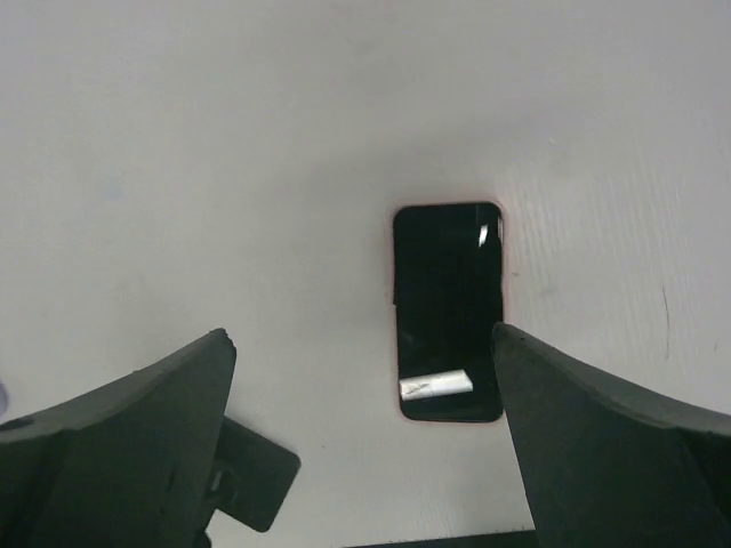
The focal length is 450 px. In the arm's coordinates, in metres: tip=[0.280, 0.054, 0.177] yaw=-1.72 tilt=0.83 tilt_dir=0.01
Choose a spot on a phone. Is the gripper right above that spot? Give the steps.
Phone: at (448, 246)
Spot straight below the gripper: (403, 291)
Error right in the picture ≈ 0.029 m
Error up in the picture ≈ 0.030 m
Picture right, in the arm's axes = (cos(yaw), sin(yaw)) = (cos(-1.72), sin(-1.72)) = (-0.149, -0.989)
Picture up, in the arm's axes = (-sin(yaw), cos(yaw)) = (0.989, -0.149)
Move = error right × picture right + error up × picture up = 0.029 × (-0.149, -0.989) + 0.030 × (0.989, -0.149) = (0.025, -0.033) m
New position = tip + move = (0.280, 0.054) + (0.025, -0.033) = (0.305, 0.021) m
Length of the move = √(0.025² + (-0.033)²) = 0.041 m
Lined up (within 0.02 m)? 0.041 ≥ 0.02, so no
